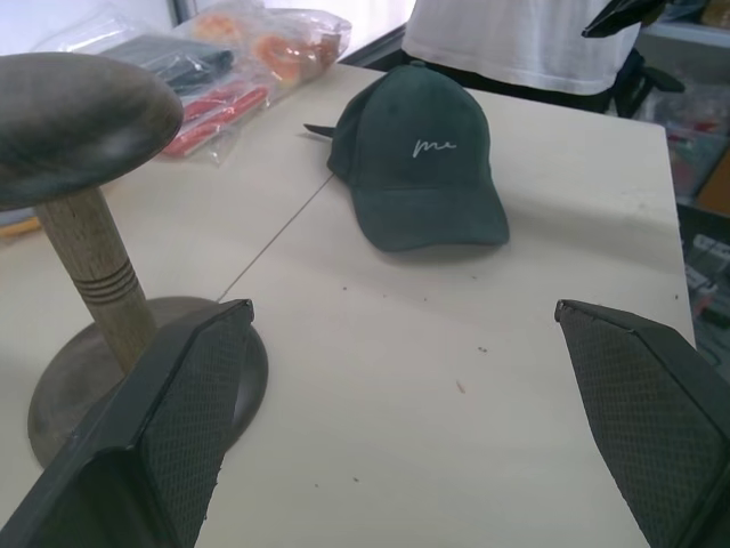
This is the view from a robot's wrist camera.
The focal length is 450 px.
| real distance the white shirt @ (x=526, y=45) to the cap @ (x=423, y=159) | 464 millimetres |
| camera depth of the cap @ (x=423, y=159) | 448 millimetres |
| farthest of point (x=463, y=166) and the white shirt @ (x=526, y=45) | the white shirt @ (x=526, y=45) |
